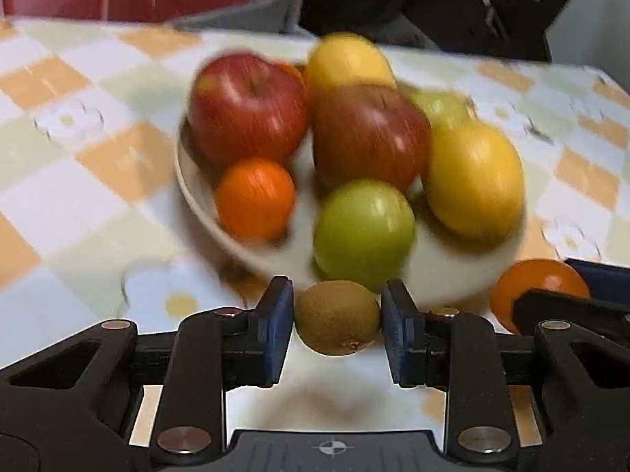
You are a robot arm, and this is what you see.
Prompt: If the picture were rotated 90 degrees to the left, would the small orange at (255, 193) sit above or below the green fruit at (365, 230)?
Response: below

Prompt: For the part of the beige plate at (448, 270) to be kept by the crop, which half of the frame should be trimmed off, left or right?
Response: left

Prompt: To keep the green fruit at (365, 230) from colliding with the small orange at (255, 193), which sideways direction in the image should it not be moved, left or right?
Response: left

